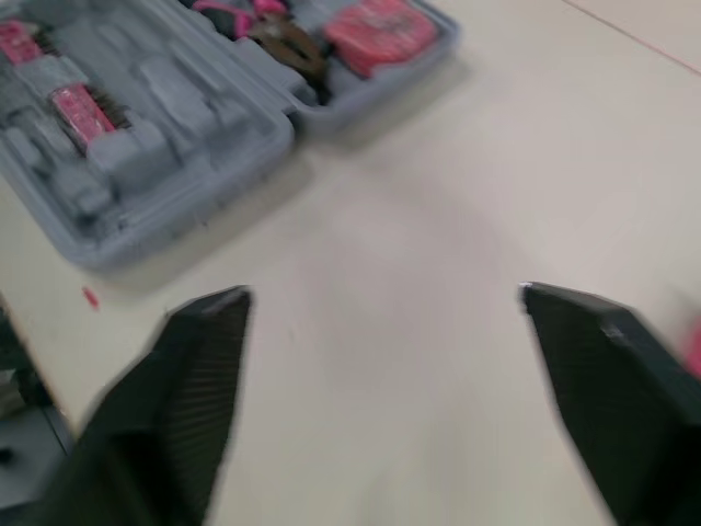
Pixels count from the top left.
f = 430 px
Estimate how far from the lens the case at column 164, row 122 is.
approximately 9.0 inches
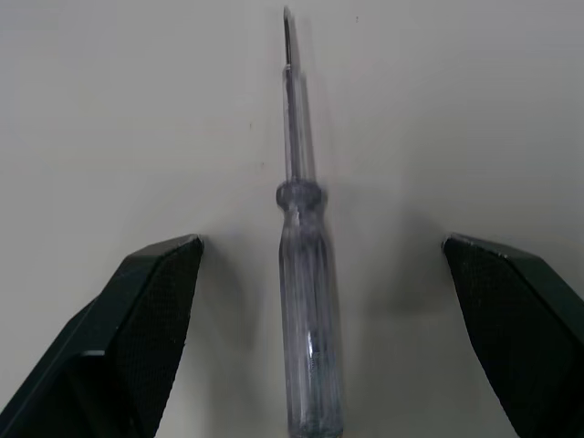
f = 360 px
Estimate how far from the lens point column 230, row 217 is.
approximately 4.1 inches
